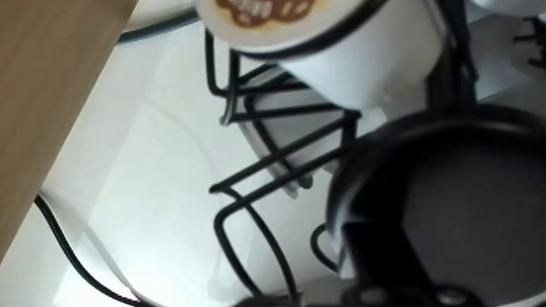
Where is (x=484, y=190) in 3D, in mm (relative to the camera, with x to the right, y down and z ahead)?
(50, 9, 164)

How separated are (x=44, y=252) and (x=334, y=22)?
0.69 m

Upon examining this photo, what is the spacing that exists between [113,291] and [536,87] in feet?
2.16

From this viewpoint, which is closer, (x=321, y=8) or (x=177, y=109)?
(x=321, y=8)

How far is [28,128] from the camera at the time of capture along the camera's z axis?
0.30 m

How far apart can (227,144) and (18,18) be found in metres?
0.37

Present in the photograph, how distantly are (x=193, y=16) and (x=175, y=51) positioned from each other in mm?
40

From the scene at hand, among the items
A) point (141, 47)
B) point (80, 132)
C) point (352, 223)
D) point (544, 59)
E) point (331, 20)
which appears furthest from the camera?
point (80, 132)

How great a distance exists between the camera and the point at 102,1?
374 millimetres

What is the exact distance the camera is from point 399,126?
0.536ft

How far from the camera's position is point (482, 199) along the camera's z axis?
0.544 ft

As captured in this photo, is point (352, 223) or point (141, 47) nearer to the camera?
point (352, 223)

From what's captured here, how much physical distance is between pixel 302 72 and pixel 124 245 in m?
0.60

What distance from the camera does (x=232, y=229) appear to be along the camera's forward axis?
0.68 metres

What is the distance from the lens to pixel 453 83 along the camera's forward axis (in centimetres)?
17.7

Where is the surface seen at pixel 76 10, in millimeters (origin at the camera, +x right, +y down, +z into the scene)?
(-95, -69, 330)

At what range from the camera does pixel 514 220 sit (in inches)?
6.61

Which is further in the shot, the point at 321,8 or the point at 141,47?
the point at 141,47

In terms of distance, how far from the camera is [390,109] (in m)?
0.18

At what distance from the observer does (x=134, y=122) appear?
609 mm

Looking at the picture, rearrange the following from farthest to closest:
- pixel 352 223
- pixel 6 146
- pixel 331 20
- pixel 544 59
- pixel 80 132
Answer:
pixel 80 132 → pixel 6 146 → pixel 544 59 → pixel 352 223 → pixel 331 20

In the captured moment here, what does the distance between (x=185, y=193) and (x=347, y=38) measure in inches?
20.77

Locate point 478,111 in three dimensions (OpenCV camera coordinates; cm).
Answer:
(4.6, -0.9, 15.8)
